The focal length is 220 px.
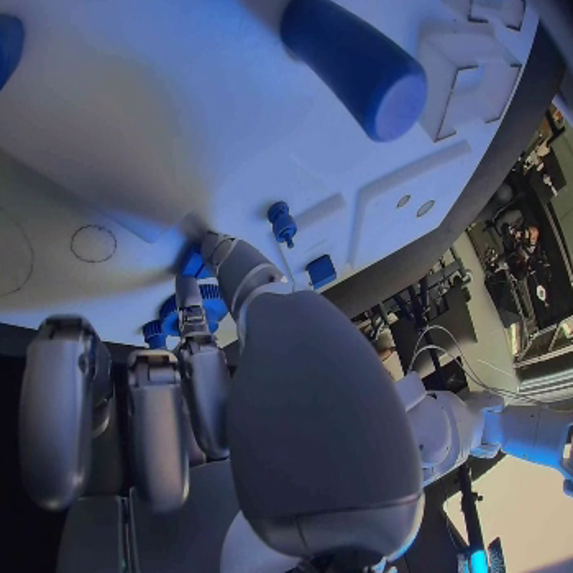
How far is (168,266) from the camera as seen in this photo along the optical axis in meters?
0.124

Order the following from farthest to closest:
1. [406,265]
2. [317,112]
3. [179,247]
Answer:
[406,265]
[179,247]
[317,112]

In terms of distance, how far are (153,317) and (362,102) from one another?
7.04 inches

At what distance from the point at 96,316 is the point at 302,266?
169 millimetres

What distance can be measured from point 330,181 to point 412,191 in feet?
0.270

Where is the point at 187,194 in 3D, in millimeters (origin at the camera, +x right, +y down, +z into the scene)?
(-38, -31, 81)

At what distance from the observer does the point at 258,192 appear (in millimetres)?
115

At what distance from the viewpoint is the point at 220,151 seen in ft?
0.246

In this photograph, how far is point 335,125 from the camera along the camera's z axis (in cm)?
10.1

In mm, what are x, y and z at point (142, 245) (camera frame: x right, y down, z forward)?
(-75, -20, 100)

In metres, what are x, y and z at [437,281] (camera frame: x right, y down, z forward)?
(0.976, -0.057, 1.278)

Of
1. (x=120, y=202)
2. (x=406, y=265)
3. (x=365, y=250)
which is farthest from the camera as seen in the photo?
(x=406, y=265)

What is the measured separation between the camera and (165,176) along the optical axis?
0.069 m

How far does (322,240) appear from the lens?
169mm

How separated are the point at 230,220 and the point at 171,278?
0.173ft

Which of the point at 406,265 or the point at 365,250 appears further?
the point at 406,265

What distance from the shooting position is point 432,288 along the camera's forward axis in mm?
1329

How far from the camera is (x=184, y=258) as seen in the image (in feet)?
0.408

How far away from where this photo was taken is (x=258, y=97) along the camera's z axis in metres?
0.064

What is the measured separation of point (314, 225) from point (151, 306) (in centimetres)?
12.7

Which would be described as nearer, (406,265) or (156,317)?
(156,317)

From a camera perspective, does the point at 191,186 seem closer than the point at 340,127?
Yes

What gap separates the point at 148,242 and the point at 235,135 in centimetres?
5.2
